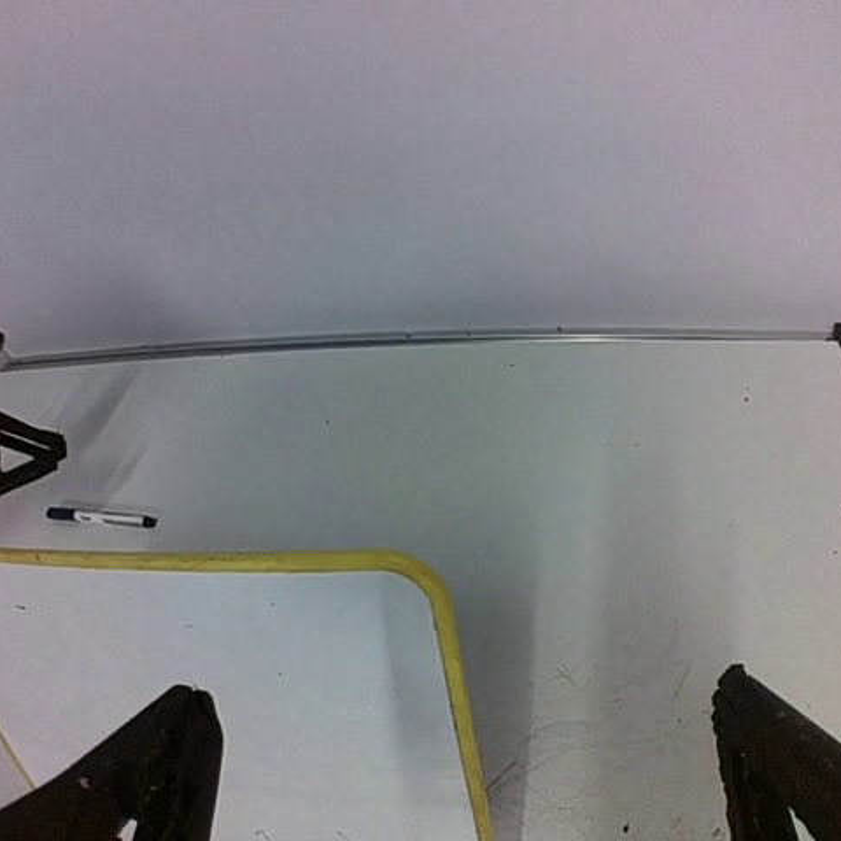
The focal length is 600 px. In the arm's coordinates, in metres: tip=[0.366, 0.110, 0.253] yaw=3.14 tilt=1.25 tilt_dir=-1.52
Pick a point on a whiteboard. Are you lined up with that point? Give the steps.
Whiteboard: pixel (319, 652)
Spot straight below the gripper: below the image
Offset right in the image ≈ -0.066 m
Offset up in the image ≈ 0.054 m
Image right, in the arm's axes = (cos(yaw), sin(yaw)) = (cos(3.14), sin(3.14)) = (-1.000, 0.002)
Image up, in the arm's axes = (-sin(yaw), cos(yaw)) = (-0.002, -1.000)
Move = offset right × image right + offset up × image up = -0.066 × (-1.000, 0.002) + 0.054 × (-0.002, -1.000) = (0.066, -0.054) m
Target = tip + move = (0.366, 0.110) + (0.066, -0.054) = (0.432, 0.056) m
Length of the move = √(0.066² + (-0.054)²) = 0.085 m
Lined up (within 0.02 m)? 0.085 ≥ 0.02, so no
